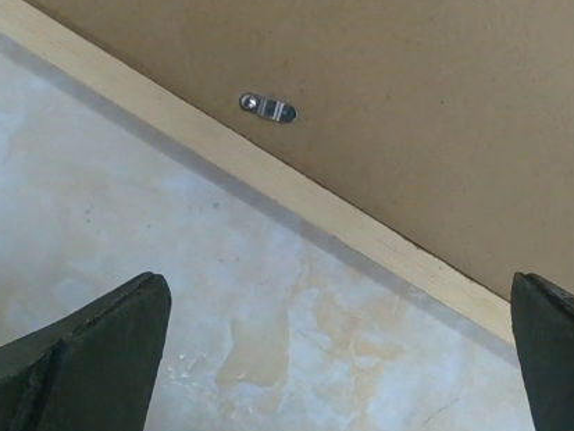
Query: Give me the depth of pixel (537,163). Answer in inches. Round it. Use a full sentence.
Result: Along the camera's viewing axis, pixel (537,163) is 10 inches out.
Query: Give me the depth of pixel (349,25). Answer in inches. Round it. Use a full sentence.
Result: Along the camera's viewing axis, pixel (349,25) is 10 inches out.
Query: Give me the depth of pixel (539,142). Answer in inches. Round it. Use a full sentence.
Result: Along the camera's viewing axis, pixel (539,142) is 10 inches out.
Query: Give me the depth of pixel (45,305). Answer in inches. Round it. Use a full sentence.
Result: Along the camera's viewing axis, pixel (45,305) is 10 inches out.
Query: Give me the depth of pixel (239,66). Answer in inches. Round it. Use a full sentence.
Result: Along the camera's viewing axis, pixel (239,66) is 10 inches out.
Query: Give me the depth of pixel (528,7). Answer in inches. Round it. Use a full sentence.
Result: Along the camera's viewing axis, pixel (528,7) is 10 inches out.
